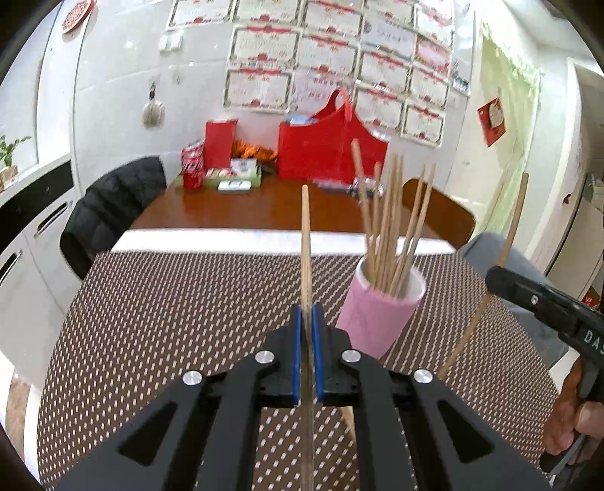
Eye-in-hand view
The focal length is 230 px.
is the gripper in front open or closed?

closed on a thin stick

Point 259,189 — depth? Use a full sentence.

In this image, the depth of point 259,189 is roughly 0.70m.

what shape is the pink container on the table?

it's a round cup, roughly cylindrical.

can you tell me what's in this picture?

a gripper holds a thin wooden stick over a dotted brown table covering, with a pink cup of similar sticks, a red bag and a wall of certificates behind it.

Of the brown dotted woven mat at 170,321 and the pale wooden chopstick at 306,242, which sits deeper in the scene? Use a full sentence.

Of the brown dotted woven mat at 170,321 and the pale wooden chopstick at 306,242, the one farther from the camera is the brown dotted woven mat.

